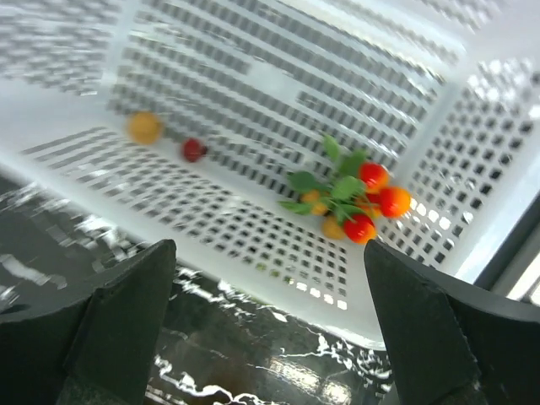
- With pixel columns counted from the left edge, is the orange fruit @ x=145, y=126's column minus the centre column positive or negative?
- negative
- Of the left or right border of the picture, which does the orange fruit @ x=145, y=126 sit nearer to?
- left
